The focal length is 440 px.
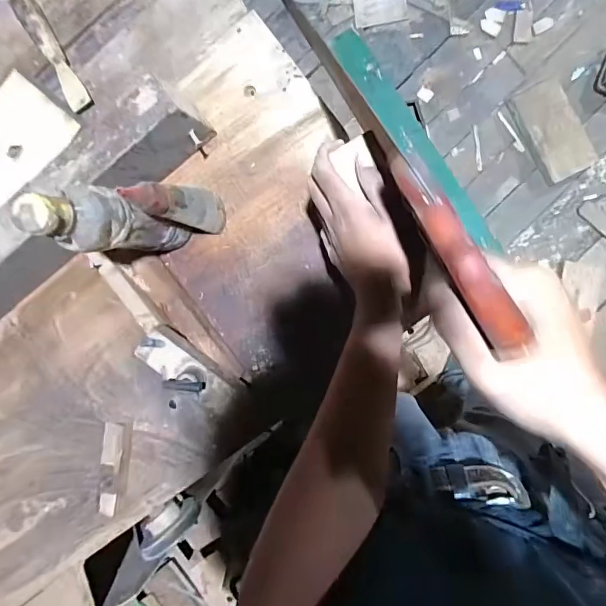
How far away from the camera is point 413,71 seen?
131.8cm

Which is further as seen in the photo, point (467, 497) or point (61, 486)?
point (61, 486)

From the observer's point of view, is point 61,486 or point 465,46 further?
point 465,46

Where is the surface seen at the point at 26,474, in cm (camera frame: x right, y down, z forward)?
(-37.5, 23.2, 64.2)

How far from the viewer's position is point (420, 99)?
1331 mm

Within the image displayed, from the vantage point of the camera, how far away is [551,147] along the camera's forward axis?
1273 millimetres

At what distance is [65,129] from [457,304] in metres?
0.51

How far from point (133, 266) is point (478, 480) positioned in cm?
43.5

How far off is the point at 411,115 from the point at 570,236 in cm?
64.6

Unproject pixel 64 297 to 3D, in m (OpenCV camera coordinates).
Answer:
(-0.310, -0.008, 0.596)

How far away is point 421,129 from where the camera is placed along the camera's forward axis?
1.33 m

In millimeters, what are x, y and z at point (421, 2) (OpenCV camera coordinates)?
(378, -954, 1310)

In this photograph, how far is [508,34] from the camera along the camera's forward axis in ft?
4.25

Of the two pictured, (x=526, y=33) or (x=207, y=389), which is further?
(x=526, y=33)

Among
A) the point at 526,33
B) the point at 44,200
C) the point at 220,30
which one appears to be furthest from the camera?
the point at 526,33

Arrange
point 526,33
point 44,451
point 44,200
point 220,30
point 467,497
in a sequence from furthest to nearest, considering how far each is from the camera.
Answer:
point 526,33
point 44,451
point 220,30
point 467,497
point 44,200

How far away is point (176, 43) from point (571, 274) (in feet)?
4.42

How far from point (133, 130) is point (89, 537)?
55.2 centimetres

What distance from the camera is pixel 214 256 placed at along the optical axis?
0.54m

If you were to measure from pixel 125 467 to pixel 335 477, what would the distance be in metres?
0.42

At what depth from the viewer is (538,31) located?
128.4 cm

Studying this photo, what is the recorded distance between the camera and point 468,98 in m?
1.32

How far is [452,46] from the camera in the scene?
1308 mm
